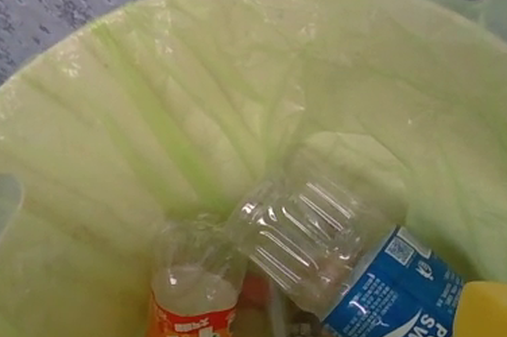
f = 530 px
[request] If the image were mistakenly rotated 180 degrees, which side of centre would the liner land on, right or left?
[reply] right
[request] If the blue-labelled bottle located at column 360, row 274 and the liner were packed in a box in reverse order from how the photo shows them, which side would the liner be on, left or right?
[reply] right
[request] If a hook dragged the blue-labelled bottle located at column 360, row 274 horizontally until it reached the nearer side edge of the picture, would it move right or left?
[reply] right
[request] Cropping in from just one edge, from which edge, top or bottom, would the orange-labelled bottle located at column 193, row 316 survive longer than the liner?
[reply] top
